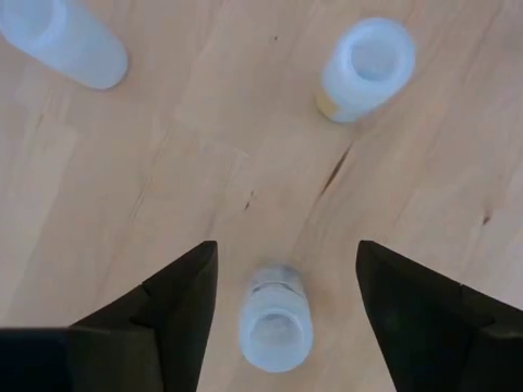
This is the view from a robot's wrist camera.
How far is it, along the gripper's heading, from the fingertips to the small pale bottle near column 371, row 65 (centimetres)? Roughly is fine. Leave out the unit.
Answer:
5
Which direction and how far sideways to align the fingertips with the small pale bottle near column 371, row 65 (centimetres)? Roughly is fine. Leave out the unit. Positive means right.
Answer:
+4
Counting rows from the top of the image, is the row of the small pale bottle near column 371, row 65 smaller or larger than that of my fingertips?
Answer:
smaller
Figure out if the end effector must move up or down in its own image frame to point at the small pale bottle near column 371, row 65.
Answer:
up
